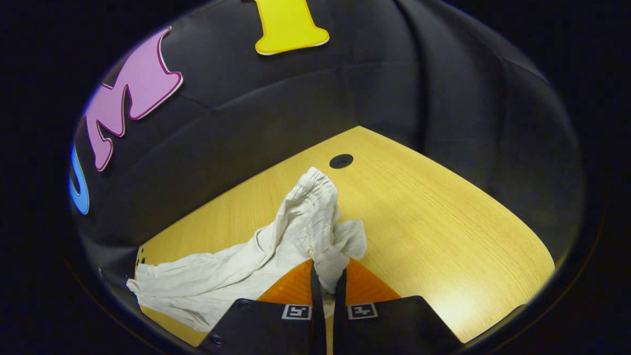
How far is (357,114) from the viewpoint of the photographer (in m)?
0.47

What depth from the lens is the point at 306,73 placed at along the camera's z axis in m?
0.32

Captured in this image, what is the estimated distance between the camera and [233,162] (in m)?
0.41

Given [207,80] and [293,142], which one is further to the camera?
[293,142]

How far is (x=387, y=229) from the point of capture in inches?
8.40

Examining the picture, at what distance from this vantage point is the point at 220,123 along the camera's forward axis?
1.061ft

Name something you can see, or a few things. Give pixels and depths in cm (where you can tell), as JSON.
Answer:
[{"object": "counter", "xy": [434, 228], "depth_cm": 18.2}, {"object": "trousers", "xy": [299, 222]}]

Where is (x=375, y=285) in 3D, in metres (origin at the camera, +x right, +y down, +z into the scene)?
(0.036, 0.073, 0.080)

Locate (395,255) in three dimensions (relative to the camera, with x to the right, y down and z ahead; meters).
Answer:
(0.098, 0.110, 0.178)

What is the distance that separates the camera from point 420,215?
20.8 cm

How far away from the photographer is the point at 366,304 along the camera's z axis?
0.06 metres

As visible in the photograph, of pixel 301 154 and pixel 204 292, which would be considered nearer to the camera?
pixel 204 292

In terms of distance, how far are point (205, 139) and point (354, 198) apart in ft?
1.14

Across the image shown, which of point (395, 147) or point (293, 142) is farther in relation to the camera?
point (293, 142)

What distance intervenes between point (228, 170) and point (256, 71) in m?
0.28

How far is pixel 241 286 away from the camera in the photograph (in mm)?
180

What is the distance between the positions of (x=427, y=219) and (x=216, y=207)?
480 millimetres
